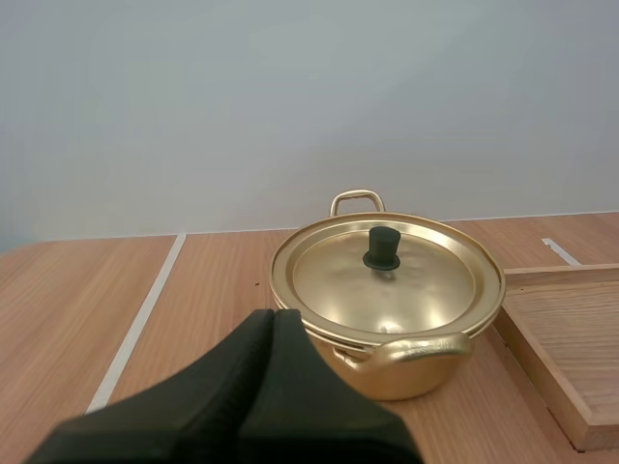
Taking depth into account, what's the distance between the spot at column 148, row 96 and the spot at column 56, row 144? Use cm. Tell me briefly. The distance is about 12.4 cm.
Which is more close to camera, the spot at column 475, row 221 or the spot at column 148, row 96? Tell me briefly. The spot at column 148, row 96 is nearer the lens.
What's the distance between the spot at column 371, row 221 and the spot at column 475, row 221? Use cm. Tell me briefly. I get 21.9 cm.
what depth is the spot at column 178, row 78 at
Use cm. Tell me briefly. Roughly 38.9 cm from the viewpoint.
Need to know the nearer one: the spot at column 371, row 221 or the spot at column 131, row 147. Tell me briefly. That would be the spot at column 371, row 221.
